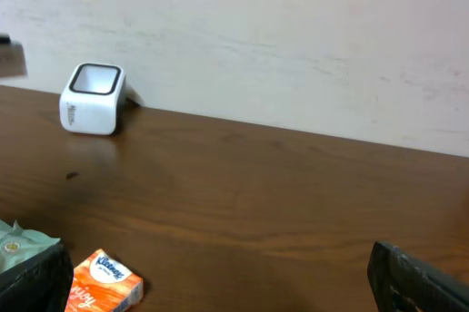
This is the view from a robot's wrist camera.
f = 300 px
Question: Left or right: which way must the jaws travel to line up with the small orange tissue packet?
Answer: left

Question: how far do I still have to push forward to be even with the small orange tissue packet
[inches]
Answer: roughly 3.6 inches

